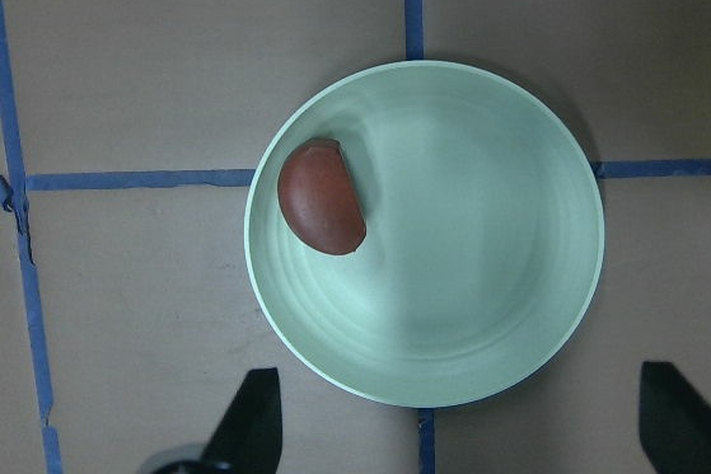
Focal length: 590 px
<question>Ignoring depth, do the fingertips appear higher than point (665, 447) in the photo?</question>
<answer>yes</answer>
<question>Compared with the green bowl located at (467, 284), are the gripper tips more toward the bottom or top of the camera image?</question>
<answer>bottom</answer>
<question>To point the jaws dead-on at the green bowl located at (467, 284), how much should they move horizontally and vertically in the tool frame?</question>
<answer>2.0 centimetres to the right, 3.2 centimetres down</answer>
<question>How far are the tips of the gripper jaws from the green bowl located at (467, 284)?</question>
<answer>19.5 centimetres</answer>
